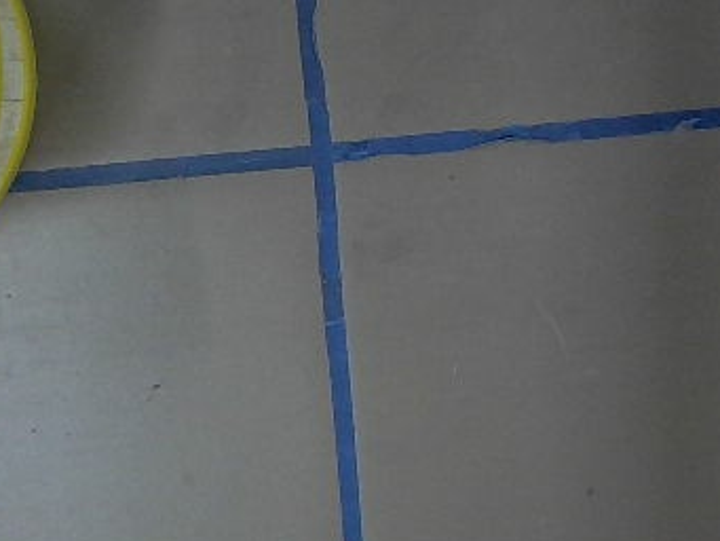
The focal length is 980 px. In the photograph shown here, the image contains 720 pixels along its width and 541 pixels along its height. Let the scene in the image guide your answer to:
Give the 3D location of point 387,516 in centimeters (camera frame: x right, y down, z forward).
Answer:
(1.4, 12.8, 51.3)

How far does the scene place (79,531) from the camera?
0.506 metres

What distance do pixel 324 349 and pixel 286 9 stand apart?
0.549 ft

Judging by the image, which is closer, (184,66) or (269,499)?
(184,66)

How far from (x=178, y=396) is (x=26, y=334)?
0.268ft

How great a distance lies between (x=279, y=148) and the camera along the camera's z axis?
47.5 cm

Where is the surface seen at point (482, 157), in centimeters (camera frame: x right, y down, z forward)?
(5.9, -5.5, 48.1)

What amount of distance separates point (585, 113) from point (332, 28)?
12.9 cm

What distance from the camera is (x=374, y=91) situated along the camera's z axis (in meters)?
0.472

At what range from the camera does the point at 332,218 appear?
0.483 m

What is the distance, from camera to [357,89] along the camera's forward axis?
0.472 m

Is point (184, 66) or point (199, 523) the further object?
point (199, 523)

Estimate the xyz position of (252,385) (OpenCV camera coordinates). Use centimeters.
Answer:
(-5.5, 5.8, 49.6)

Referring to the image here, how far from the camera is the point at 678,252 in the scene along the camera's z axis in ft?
1.625

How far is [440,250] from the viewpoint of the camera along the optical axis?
489mm

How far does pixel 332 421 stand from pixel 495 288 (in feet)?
0.350

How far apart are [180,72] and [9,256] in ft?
0.407

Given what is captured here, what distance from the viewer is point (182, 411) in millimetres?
497

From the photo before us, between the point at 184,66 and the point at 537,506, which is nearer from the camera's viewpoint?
the point at 184,66

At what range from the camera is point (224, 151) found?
18.63 inches
